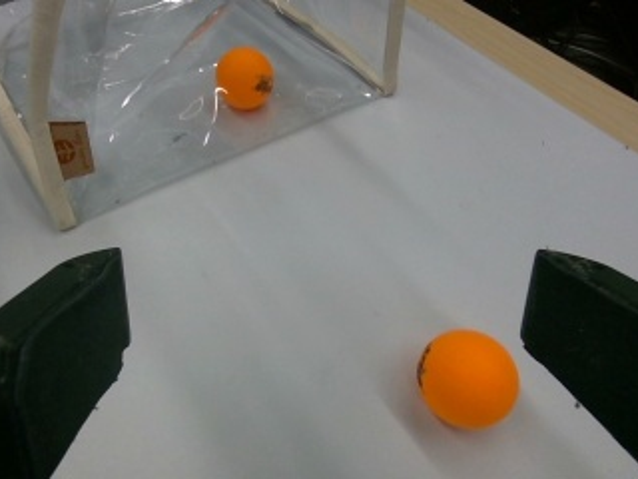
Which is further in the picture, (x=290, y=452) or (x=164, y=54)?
(x=164, y=54)

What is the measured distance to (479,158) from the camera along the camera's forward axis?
11.72 inches

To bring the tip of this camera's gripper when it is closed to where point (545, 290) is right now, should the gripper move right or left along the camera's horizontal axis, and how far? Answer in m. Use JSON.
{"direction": "right", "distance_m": 0.043}

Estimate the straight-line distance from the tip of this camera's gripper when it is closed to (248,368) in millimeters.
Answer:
107

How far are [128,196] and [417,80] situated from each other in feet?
0.769

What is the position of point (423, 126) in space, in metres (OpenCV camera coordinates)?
(0.073, -0.080, 0.312)

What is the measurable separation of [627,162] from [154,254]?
31.5cm

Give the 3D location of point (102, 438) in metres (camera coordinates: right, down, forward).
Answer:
(-0.090, 0.083, 0.174)

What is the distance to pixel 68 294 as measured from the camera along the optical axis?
65mm

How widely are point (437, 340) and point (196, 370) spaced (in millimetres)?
108

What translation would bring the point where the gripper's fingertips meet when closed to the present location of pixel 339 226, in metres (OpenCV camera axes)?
(0.011, -0.014, 0.140)

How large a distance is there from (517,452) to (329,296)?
106 mm

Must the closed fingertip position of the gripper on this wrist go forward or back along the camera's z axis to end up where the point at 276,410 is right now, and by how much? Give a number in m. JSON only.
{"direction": "forward", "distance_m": 0.076}

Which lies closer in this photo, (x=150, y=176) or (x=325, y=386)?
(x=325, y=386)

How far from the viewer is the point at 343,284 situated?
0.755 feet

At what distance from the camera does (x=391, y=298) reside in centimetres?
22.8

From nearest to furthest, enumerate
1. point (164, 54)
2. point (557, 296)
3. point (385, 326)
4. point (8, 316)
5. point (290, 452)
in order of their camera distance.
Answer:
point (8, 316)
point (557, 296)
point (290, 452)
point (385, 326)
point (164, 54)

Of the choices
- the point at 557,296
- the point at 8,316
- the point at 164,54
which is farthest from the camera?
the point at 164,54

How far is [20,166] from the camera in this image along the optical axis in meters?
0.255

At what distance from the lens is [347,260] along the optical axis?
0.239 meters

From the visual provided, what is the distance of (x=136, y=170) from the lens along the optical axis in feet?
0.859

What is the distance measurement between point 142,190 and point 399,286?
159 millimetres

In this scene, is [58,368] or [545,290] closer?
[58,368]

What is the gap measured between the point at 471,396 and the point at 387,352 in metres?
0.048

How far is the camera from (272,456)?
179mm

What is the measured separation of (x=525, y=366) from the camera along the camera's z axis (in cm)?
21.4

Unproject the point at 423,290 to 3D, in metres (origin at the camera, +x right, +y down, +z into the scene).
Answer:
(0.055, 0.027, 0.233)
